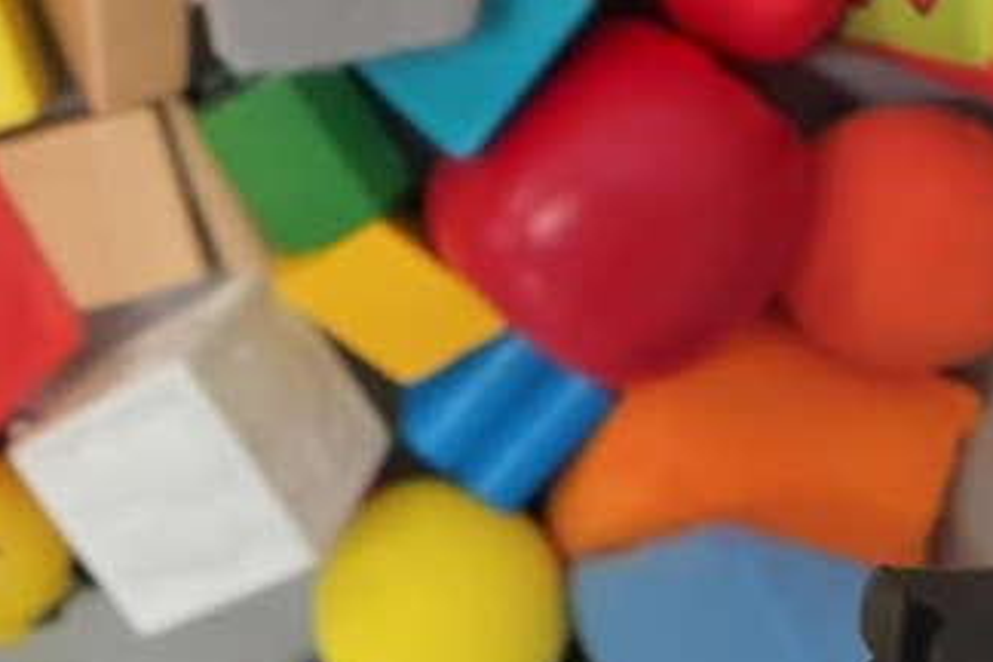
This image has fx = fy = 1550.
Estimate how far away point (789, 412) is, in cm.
36.2
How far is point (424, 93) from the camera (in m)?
0.329
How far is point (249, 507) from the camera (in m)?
0.339
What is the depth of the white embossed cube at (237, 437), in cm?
36.1
